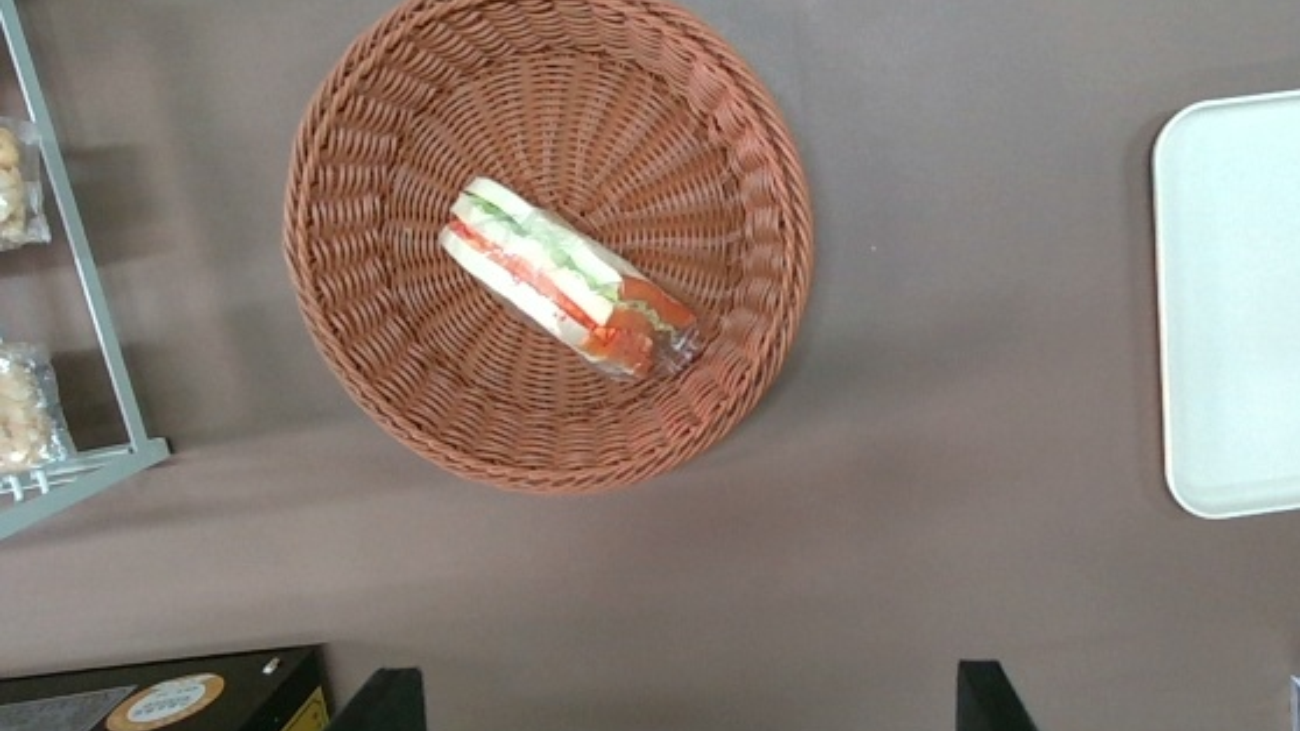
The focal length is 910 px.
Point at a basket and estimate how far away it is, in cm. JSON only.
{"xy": [567, 87], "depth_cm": 52.8}
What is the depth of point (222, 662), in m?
0.59
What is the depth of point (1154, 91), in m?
0.54
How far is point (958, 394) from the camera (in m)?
0.57
